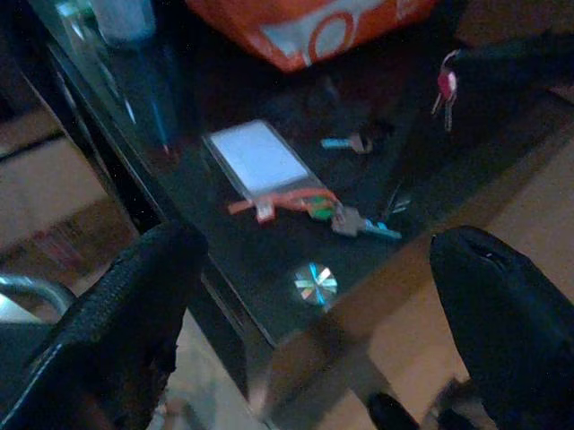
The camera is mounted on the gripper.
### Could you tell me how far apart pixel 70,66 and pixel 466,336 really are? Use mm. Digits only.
511

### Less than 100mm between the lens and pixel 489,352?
Yes.

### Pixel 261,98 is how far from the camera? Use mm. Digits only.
389

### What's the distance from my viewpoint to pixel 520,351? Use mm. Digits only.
66

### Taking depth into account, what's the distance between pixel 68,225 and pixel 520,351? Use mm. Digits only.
783

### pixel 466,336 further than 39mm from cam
Yes.

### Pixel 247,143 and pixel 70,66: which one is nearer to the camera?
pixel 247,143

